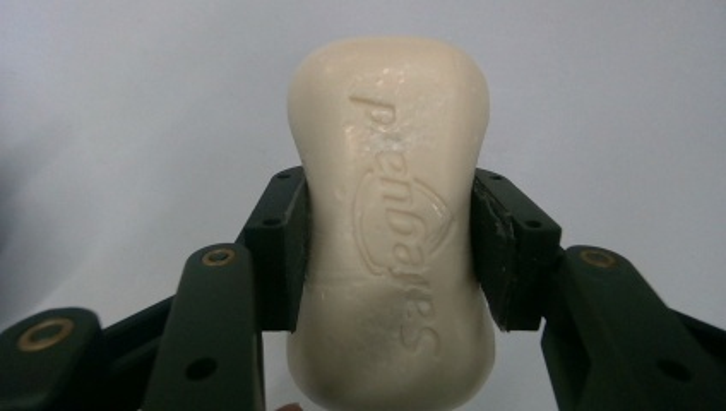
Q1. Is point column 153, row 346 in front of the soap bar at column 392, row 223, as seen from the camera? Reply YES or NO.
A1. YES

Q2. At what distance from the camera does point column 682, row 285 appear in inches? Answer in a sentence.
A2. The distance from the camera to point column 682, row 285 is 6.9 inches.

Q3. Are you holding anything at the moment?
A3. Yes, I'm gripping a cream-coloured bar of soap between my two fingers.

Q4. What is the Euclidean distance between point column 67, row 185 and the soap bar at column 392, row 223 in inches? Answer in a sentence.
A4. Measured point to point, point column 67, row 185 and the soap bar at column 392, row 223 are 6.6 inches apart.

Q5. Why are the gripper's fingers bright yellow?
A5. They aren't yellow; they're dark, nearly black.

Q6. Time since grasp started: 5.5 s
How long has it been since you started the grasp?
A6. 5.5 seconds

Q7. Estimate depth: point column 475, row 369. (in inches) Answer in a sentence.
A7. From the lens, point column 475, row 369 is about 3.6 inches away.

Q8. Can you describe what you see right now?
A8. A cream-coloured bar of soap with embossed lettering is held between two dark gripper fingers against a plain pale background.

